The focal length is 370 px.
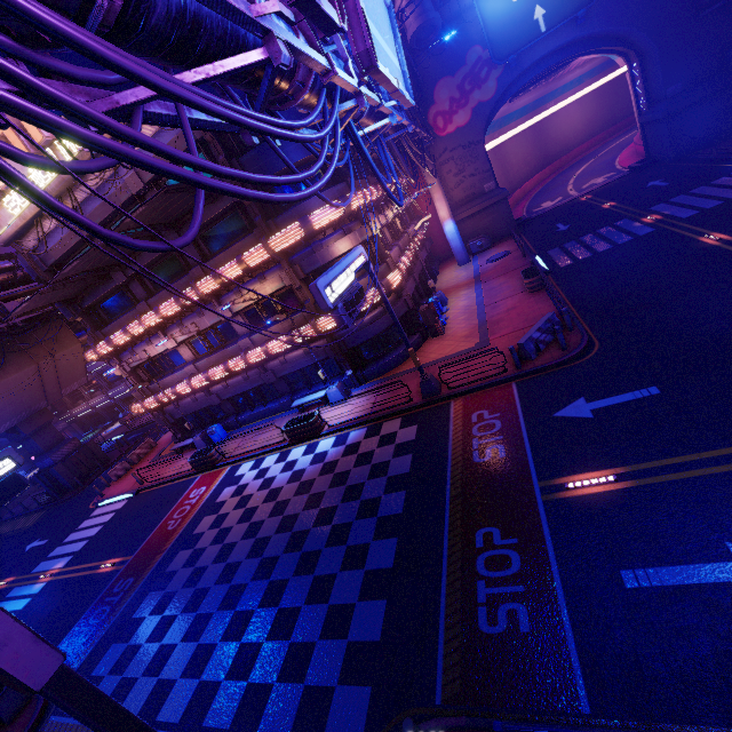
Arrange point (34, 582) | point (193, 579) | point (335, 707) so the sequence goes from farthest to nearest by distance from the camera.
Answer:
point (34, 582) > point (193, 579) > point (335, 707)

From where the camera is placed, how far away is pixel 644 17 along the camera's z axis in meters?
26.9

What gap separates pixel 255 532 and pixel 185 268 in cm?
1494

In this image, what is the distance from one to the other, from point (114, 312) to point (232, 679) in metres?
23.1

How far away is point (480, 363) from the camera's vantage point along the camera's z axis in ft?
55.8

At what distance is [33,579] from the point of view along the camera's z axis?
21312mm

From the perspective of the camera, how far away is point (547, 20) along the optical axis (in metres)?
27.6

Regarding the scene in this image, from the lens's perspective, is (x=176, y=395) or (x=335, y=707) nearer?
(x=335, y=707)

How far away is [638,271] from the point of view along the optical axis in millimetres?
17516

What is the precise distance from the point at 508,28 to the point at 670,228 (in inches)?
835

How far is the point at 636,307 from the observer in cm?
1509

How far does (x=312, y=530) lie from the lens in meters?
13.1

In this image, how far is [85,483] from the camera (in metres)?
33.7

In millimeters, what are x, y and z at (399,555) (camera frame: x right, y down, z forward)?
(954, 5354, 10352)

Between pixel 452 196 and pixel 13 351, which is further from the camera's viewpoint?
pixel 452 196

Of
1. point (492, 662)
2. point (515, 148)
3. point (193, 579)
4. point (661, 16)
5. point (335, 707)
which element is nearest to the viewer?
point (492, 662)

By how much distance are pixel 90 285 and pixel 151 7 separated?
2388cm

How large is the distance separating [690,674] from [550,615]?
2.12 m

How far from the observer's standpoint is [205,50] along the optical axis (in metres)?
4.85

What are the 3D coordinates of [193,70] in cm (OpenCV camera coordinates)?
(-219, -377, 466)

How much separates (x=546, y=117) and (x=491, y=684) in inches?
2750

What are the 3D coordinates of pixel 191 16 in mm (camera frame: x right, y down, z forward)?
(-2061, -4128, 4324)

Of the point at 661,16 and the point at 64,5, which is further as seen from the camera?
the point at 661,16
